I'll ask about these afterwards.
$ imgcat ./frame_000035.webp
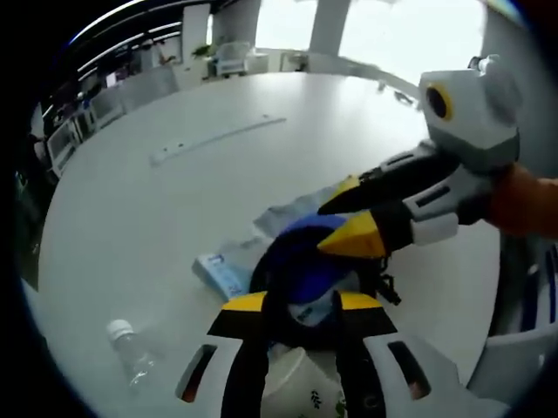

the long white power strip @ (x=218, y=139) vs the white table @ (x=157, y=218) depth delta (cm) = 11.4
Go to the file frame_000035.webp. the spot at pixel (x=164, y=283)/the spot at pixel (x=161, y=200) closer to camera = spot at pixel (x=164, y=283)
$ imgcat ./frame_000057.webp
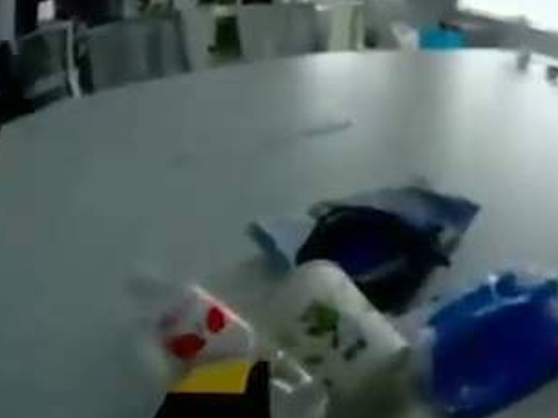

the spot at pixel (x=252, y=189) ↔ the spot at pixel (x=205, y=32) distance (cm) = 292.8
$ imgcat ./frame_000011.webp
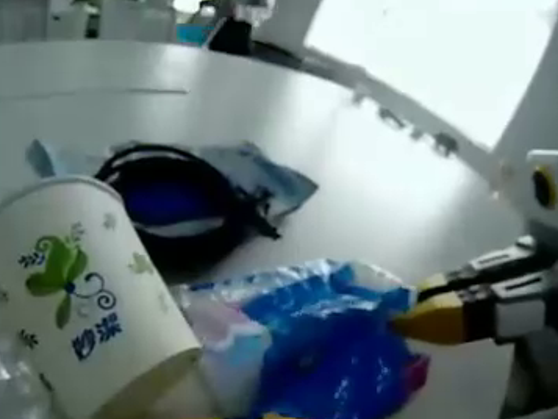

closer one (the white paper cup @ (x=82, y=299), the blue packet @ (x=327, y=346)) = white paper cup
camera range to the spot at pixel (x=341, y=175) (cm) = 43.2
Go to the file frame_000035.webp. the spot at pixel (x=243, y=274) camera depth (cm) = 15.0
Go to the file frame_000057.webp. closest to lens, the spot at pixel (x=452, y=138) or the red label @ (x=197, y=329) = red label @ (x=197, y=329)
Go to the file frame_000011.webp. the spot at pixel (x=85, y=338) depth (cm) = 7.5
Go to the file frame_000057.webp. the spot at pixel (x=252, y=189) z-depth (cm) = 47.8
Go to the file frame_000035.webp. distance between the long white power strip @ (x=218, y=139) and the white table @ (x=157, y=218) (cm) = 18.6
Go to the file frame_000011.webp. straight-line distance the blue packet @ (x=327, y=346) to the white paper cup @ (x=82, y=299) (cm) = 11.4
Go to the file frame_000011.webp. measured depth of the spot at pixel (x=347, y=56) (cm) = 244.3
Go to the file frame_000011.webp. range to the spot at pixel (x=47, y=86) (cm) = 36.6
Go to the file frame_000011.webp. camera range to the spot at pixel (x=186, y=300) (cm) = 14.1
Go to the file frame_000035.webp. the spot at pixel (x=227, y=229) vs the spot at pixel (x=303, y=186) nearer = spot at pixel (x=227, y=229)
